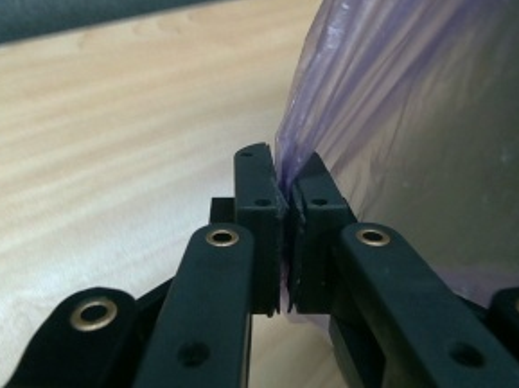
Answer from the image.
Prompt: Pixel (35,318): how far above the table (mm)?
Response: 0 millimetres.

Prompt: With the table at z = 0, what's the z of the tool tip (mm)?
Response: 93 millimetres.

